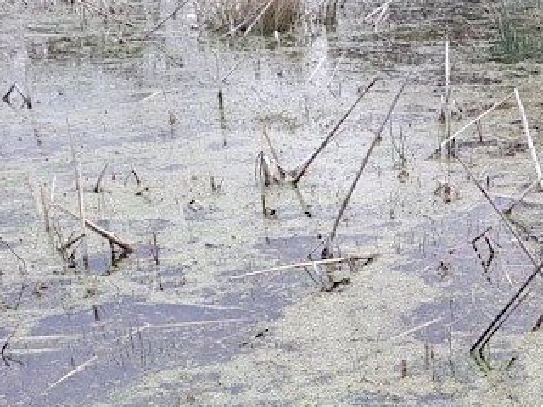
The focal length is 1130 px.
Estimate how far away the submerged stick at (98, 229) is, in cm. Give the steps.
Edges: (55, 205), (133, 253)
Real size ~ 24.3 cm
Size in pixels = sqrt((133 - 55)**2 + (253 - 205)**2) = 92 px
Distance = focal length * real size / size in pixels = 1130 * 24.3 / 92 = 298.5 cm
